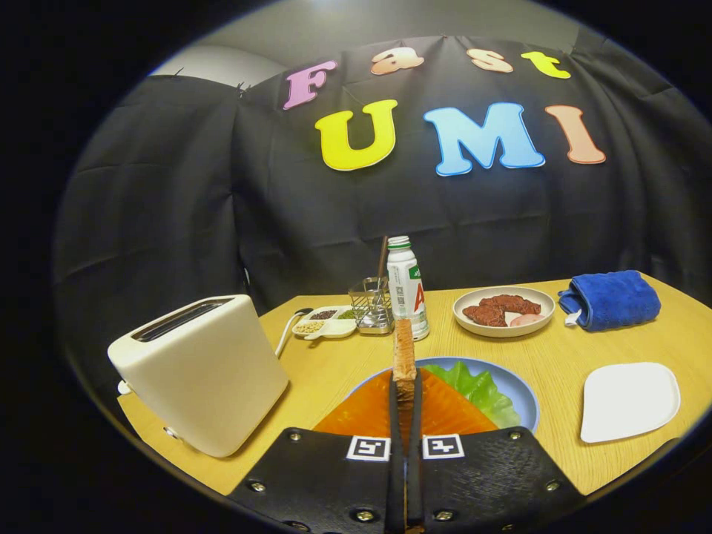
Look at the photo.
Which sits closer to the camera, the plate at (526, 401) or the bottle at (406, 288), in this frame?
the plate

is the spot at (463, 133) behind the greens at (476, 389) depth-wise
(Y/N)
Y

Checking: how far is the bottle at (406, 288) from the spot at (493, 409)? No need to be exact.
0.26 meters

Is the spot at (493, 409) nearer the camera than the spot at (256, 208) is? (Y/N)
Y

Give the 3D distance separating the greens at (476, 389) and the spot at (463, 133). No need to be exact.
0.79 meters

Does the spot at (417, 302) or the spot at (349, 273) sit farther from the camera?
the spot at (349, 273)

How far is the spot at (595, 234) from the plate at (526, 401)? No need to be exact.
0.72 meters

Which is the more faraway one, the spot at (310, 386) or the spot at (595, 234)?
the spot at (595, 234)

